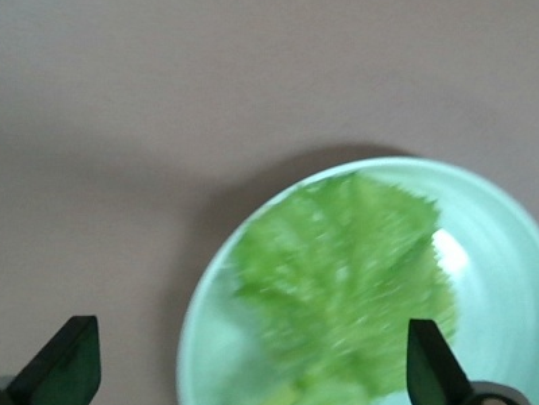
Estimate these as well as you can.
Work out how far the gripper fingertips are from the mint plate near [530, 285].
0.170 metres
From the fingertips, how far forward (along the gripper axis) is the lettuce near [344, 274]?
0.086 metres
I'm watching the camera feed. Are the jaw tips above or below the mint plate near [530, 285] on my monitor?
below
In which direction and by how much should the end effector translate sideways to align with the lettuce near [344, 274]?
right by 0.038 metres
